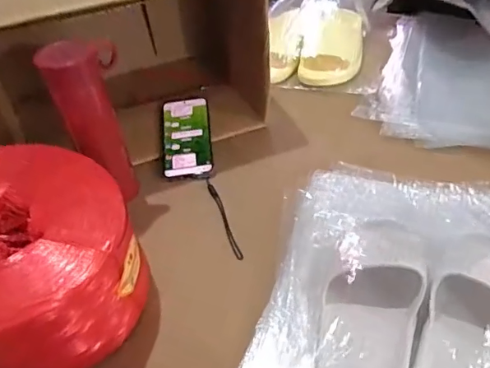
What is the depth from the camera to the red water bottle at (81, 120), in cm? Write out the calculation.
Opposite edges: (97, 42), (126, 200)
Actual size parallel to the image plane ≈ 21.5 cm
Size in the image = √((126 - 97)² + (200 - 42)²) = 161 px
Focal length ≈ 470 px
Distance = focal length × actual size / size in the image = 470 × 21.5 / 161 = 62.8 cm
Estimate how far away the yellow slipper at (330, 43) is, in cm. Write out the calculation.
Opposite edges: (334, 9), (334, 86)
Actual size parallel to the image plane ≈ 14.4 cm
Size in the image = 86 - 9 = 77 px
Distance = focal length × actual size / size in the image = 470 × 14.4 / 77 = 87.9 cm
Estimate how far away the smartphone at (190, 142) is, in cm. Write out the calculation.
Opposite edges: (184, 99), (188, 177)
Actual size parallel to the image plane ≈ 12.2 cm
Size in the image = √((188 - 184)² + (177 - 99)²) = 78 px
Distance = focal length × actual size / size in the image = 470 × 12.2 / 78 = 73.5 cm
